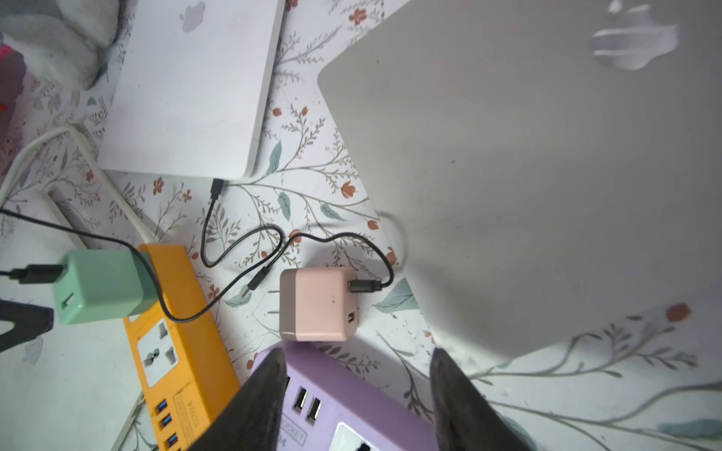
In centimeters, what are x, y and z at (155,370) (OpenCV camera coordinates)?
(-14.7, 10.1, 18.3)

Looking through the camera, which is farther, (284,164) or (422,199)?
(284,164)

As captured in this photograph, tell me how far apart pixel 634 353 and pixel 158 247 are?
31.9 centimetres

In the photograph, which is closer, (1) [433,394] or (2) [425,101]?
(1) [433,394]

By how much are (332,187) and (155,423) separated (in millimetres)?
198

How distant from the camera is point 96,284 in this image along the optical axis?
15.9cm

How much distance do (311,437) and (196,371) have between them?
3.72 inches

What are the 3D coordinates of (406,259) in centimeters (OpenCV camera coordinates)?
(2.9, 2.1, 15.1)

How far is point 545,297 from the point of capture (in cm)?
12.6

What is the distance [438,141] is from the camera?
0.504ft

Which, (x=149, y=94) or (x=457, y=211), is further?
(x=149, y=94)

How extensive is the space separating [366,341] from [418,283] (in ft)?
0.17

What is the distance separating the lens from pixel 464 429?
2.64 inches

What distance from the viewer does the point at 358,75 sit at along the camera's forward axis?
18.1 centimetres

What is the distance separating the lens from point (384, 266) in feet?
0.55

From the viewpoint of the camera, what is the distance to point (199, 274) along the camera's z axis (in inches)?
8.79

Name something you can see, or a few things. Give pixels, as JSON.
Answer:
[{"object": "cable", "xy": [205, 226]}]

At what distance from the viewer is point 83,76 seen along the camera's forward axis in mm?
318
